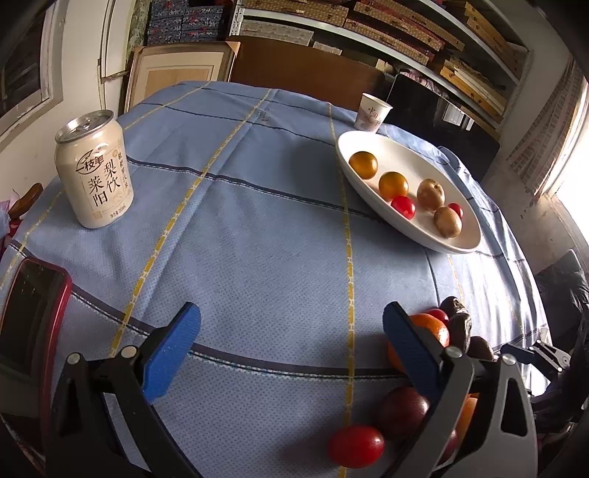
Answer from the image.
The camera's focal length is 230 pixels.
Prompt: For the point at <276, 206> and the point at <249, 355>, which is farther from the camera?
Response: the point at <276, 206>

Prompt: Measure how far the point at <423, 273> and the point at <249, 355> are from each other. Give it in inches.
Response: 7.6 in

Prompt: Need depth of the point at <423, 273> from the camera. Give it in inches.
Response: 8.4 in

